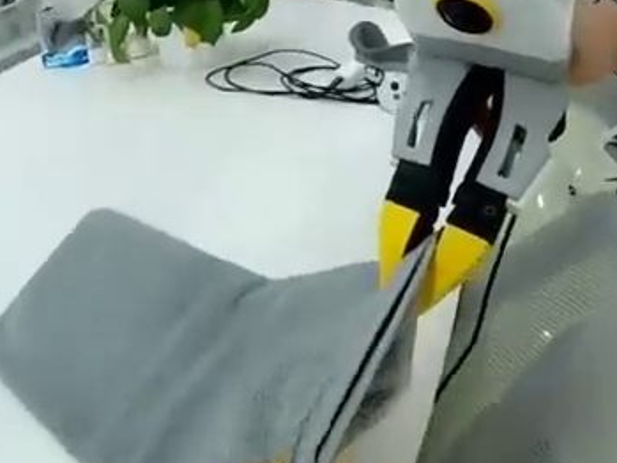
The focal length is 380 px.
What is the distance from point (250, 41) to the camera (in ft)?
2.702

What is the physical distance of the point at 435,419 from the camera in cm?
23.9

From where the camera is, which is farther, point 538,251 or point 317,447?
point 538,251

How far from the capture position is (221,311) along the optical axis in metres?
0.275

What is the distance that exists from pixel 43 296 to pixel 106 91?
473 mm

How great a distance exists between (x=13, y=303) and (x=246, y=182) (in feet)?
0.902

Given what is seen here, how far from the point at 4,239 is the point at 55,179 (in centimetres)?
10.6

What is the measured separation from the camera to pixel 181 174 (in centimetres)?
41.3

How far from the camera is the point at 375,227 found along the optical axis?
38.0cm

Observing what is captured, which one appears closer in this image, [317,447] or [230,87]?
[317,447]

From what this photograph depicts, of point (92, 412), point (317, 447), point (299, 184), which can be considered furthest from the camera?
point (299, 184)

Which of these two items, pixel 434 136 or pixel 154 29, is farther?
pixel 154 29

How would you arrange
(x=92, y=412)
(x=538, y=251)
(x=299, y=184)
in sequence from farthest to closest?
1. (x=299, y=184)
2. (x=538, y=251)
3. (x=92, y=412)

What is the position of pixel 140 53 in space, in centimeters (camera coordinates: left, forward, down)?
(36.6, 70.6, -40.8)

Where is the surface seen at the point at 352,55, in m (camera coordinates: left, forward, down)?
(-0.097, 0.803, -0.414)

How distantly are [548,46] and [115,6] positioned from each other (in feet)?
2.374

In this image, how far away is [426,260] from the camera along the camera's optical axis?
0.167 metres

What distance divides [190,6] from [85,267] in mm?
491

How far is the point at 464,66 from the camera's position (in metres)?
0.167

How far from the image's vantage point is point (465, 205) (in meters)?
0.162

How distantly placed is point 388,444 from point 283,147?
36.3 centimetres

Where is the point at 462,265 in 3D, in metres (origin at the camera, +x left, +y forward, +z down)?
(-0.070, 0.160, 0.014)

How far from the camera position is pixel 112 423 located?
0.204 metres
